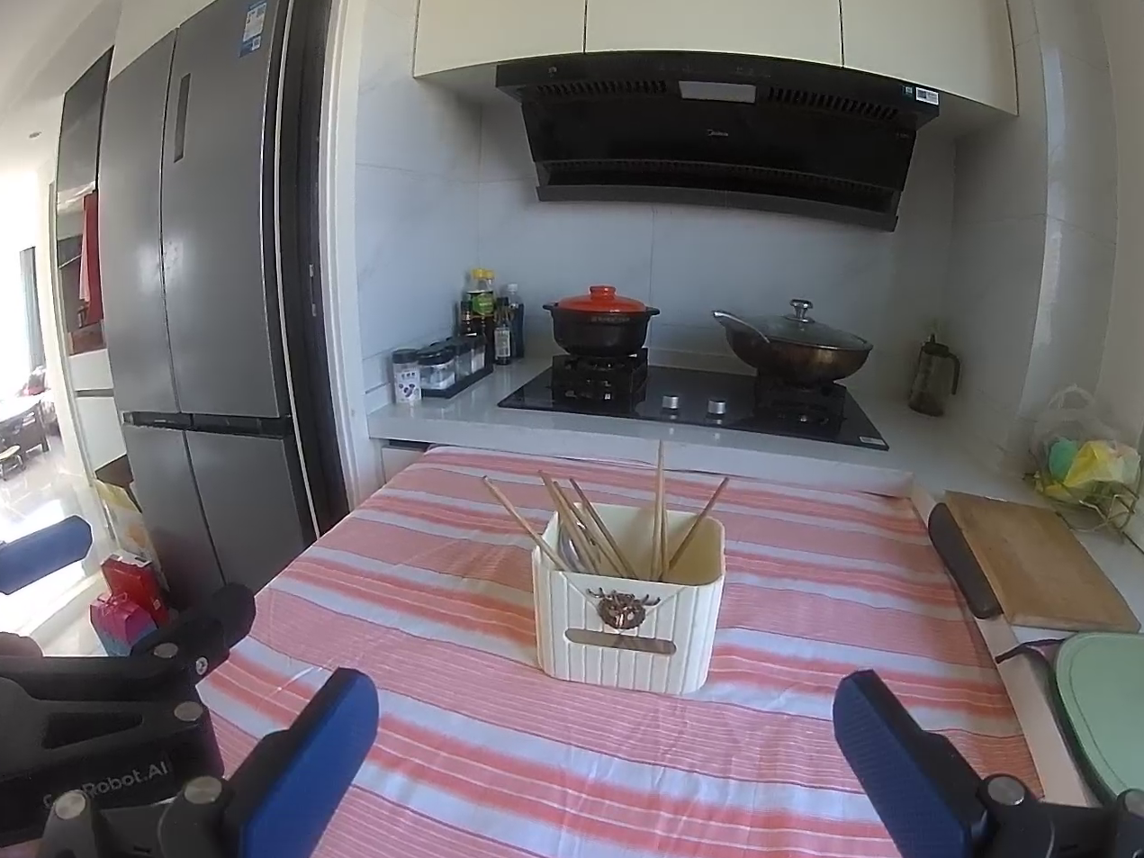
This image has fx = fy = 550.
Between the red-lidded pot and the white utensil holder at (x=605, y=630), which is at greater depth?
red-lidded pot
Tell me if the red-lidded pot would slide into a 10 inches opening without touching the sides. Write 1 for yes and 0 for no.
1
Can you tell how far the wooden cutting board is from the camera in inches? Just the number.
20.1
